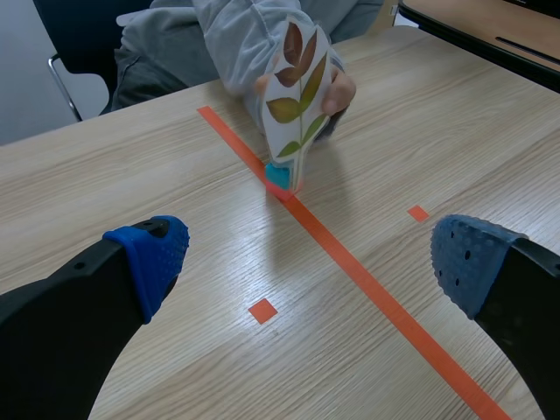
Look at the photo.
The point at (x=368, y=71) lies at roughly 61.9 centimetres from the camera.
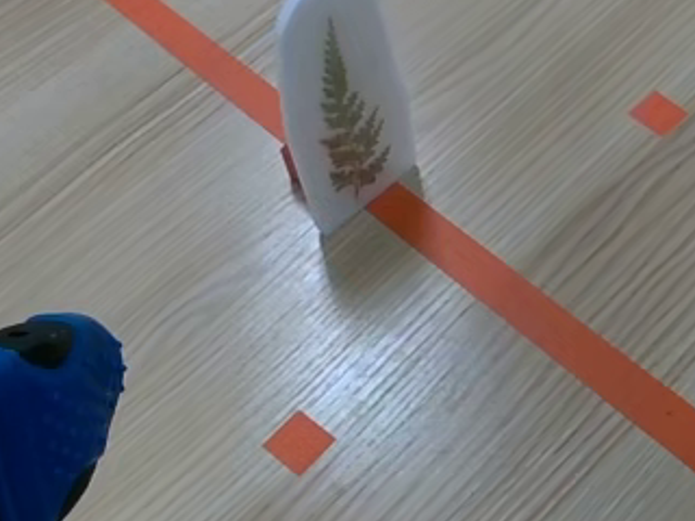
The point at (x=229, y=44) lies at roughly 44.3 centimetres from the camera.
